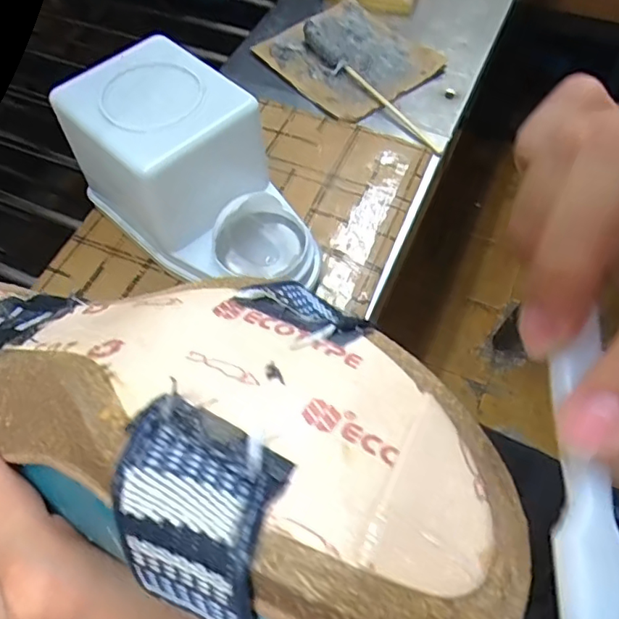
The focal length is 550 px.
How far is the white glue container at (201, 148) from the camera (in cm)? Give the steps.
Endpoints: (151, 35), (252, 277)
Physical size ≈ 18.1 cm
Size in pixels = √((252 − 151)² + (277 − 35)²) = 262 px
Distance = focal length × physical size ÷ size in pixels = 550 × 18.1 ÷ 262 = 38.0 cm
